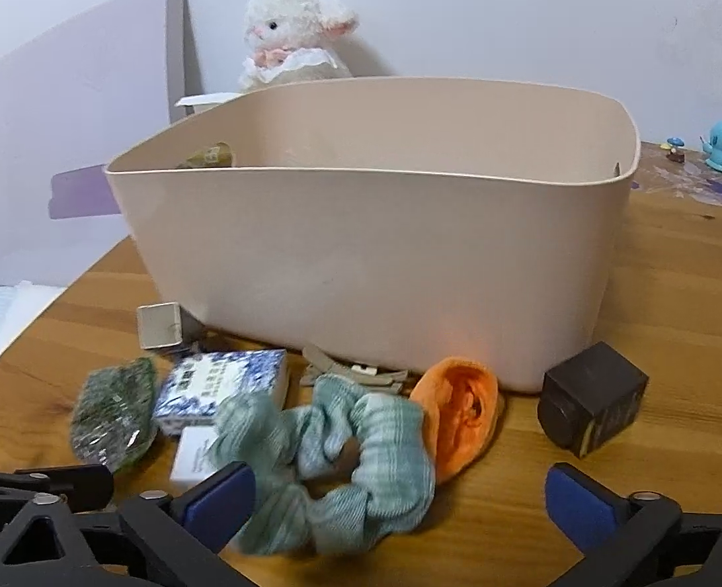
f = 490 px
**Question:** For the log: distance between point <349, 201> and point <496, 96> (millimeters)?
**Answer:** Around 203 millimeters, point to point.

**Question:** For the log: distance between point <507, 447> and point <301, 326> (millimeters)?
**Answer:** Around 120 millimeters, point to point.

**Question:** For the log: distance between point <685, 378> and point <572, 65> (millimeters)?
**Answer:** Around 485 millimeters, point to point.

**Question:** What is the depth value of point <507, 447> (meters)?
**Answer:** It's about 0.211 meters away.

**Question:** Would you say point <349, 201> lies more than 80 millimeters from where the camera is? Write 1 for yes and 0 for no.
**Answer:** 1

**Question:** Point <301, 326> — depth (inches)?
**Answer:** About 10.1 inches.

